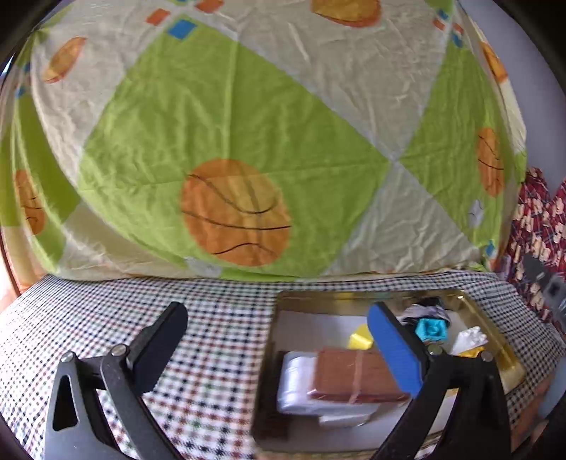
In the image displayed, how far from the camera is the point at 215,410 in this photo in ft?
0.502

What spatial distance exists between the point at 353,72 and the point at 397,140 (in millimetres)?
124

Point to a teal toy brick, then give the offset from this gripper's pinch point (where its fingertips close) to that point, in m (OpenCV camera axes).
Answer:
[430, 329], offset (0.175, 0.065, 0.055)

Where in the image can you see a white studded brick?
(472, 338)

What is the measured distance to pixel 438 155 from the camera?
27.4 centimetres

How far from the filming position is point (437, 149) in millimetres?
271

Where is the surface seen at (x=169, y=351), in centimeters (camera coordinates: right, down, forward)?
(-4.9, 5.0, 8.1)

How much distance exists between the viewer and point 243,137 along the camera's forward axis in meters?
0.255

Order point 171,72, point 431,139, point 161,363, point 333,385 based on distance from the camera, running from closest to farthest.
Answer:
point 161,363
point 333,385
point 171,72
point 431,139

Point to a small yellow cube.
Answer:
(360, 338)

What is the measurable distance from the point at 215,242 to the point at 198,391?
20.1 cm

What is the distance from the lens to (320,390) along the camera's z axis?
0.116m

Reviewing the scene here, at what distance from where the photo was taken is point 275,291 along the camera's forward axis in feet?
1.137

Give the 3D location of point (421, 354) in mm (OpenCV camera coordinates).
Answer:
(56, 43, 61)

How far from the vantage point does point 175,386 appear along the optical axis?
0.172m

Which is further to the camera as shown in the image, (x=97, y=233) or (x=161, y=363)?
(x=97, y=233)

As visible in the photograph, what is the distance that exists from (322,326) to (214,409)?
16.4cm

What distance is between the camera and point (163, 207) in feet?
0.921

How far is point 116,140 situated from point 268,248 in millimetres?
291

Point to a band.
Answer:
[357,375]

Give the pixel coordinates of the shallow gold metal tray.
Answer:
(509, 357)

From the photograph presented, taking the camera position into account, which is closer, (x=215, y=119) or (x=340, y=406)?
(x=340, y=406)

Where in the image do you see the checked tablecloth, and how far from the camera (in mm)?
(142, 304), 297 mm
